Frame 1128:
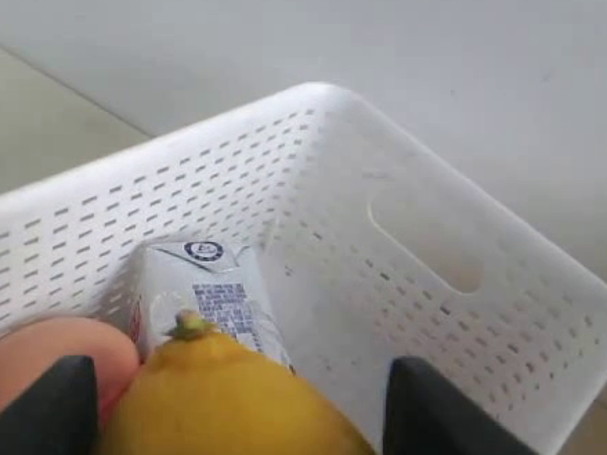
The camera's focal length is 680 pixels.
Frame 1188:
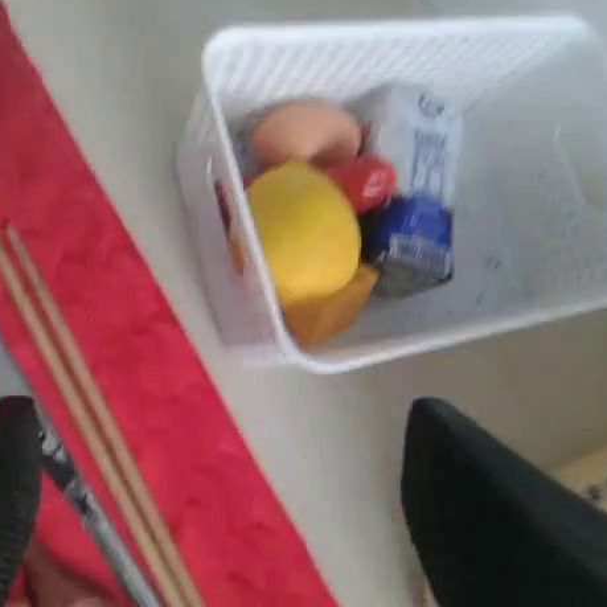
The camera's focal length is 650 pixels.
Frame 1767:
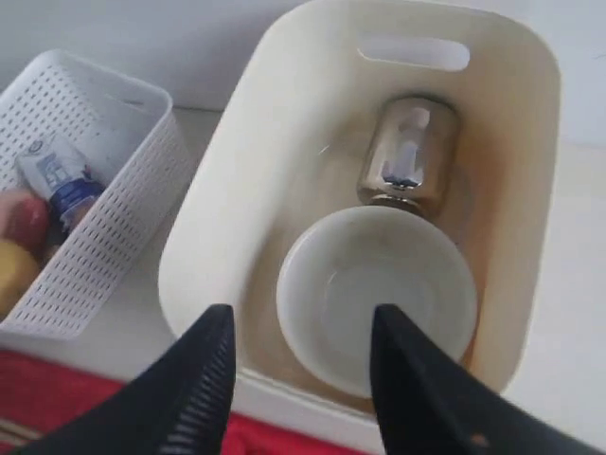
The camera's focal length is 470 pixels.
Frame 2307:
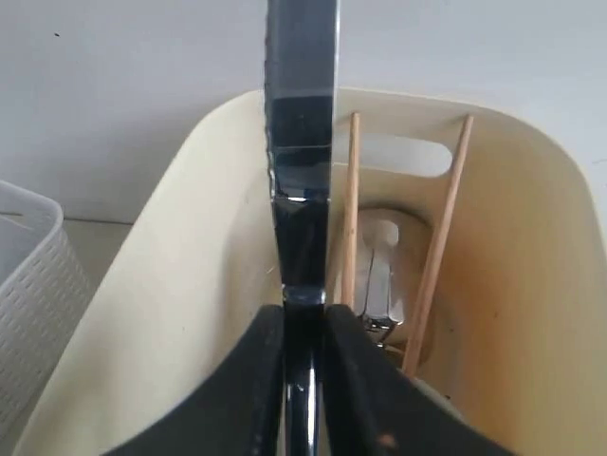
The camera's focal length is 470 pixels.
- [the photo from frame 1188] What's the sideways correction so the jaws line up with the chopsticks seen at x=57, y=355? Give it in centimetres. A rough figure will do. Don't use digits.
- Left seven centimetres.
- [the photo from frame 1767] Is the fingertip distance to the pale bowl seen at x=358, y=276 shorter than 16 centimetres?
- No.
